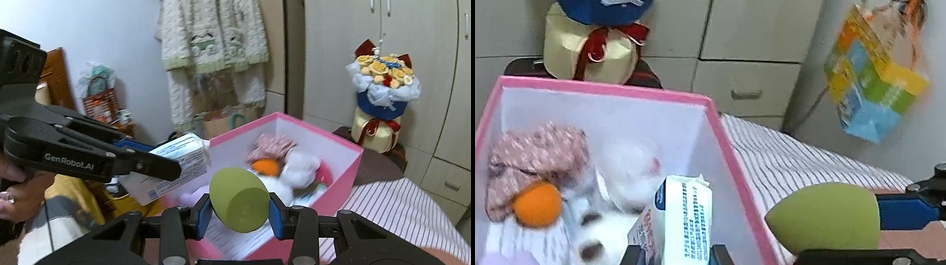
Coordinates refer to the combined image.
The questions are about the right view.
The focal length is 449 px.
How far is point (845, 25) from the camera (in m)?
0.996
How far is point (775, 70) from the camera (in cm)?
127.7
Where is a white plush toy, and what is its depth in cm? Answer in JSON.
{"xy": [602, 237], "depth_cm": 31.1}
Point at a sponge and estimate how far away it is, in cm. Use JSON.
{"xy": [823, 216], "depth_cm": 18.4}
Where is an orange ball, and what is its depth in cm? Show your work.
Location: (536, 204)
Opposite edges: (524, 188), (552, 226)
Apparent span = √((552 - 524)² + (226 - 188)²) = 47 px
Actual span ≈ 4.1 cm
Depth = focal length × actual span / apparent span = 449 × 4.1 / 47 = 39.2 cm
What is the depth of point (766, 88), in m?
1.310
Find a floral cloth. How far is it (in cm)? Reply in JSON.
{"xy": [536, 159], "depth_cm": 36.9}
